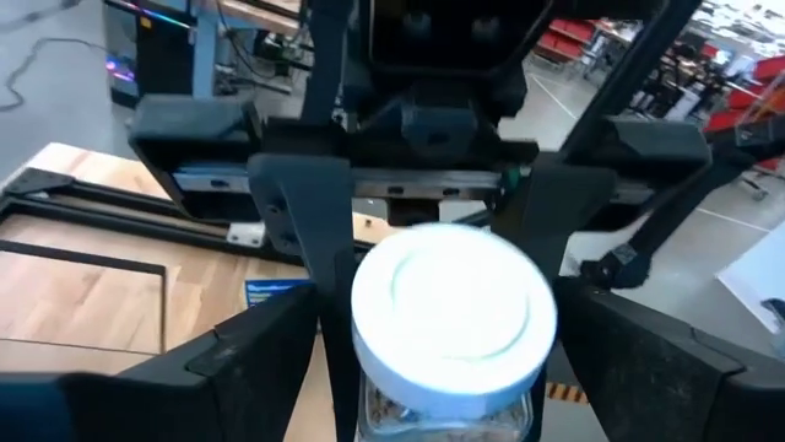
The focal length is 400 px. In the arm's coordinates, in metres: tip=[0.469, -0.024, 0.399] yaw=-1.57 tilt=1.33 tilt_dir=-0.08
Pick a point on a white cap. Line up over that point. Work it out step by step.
White cap: pixel (454, 307)
Where the gripper would land: (431, 293)
Error right in the picture ≈ -0.002 m
Error up in the picture ≈ -0.018 m
Picture right, in the arm's axes = (cos(yaw), sin(yaw)) = (cos(-1.57), sin(-1.57)) = (0.001, -1.000)
Picture up, in the arm's axes = (-sin(yaw), cos(yaw)) = (1.000, 0.001)
Move = error right × picture right + error up × picture up = -0.002 × (0.001, -1.000) + (-0.018) × (1.000, 0.001) = (-0.018, 0.002) m
New position = tip + move = (0.469, -0.024) + (-0.018, 0.002) = (0.451, -0.022) m
Distance to move = √((-0.018)² + 0.002²) = 0.018 m
Lined up before moving (within 0.02 m)? 0.018 < 0.02, so yes
